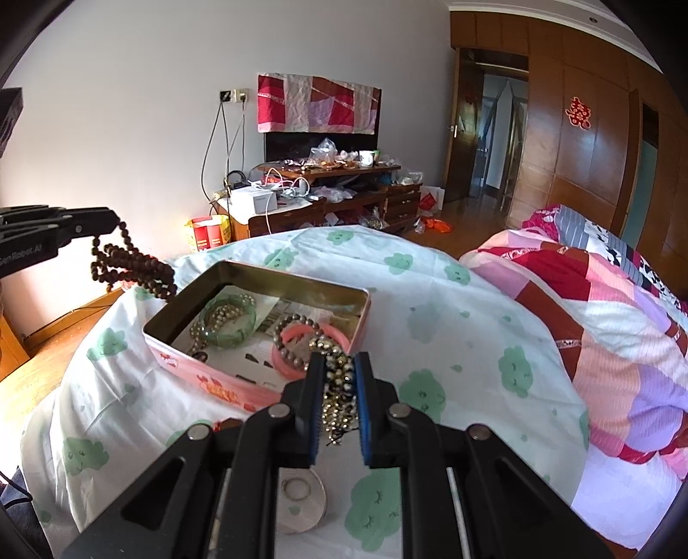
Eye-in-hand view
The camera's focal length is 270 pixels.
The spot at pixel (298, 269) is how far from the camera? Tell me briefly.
389 mm, roughly.
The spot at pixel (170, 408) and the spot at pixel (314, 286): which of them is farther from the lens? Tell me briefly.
The spot at pixel (314, 286) is deeper.
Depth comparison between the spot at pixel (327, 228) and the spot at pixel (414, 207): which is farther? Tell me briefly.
The spot at pixel (414, 207) sits farther back.
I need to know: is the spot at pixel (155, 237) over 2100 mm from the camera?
no
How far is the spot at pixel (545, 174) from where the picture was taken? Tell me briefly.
Approximately 1860 mm.
